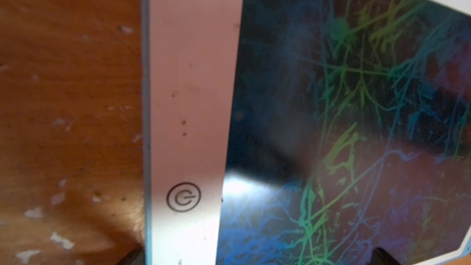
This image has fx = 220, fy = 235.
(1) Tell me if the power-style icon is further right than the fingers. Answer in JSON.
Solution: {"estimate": false}
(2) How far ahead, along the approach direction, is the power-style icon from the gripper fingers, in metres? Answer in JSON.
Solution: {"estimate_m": 0.007}
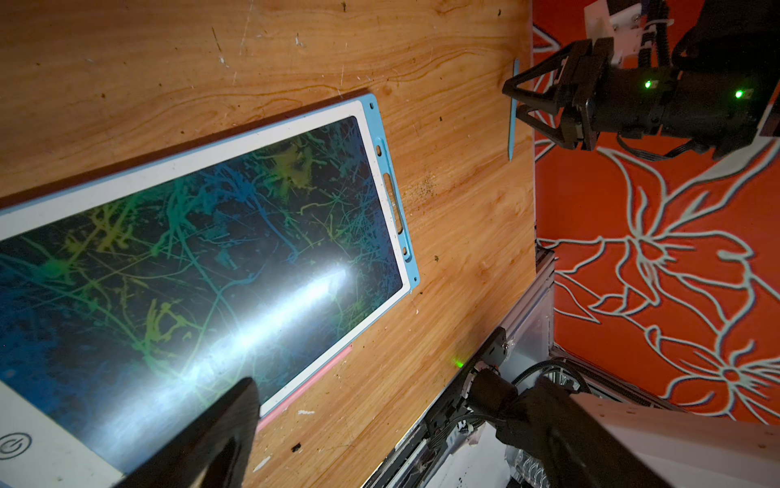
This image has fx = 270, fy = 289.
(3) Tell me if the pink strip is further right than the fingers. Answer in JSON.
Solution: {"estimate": false}
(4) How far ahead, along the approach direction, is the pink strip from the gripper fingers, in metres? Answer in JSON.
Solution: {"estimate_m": 0.119}
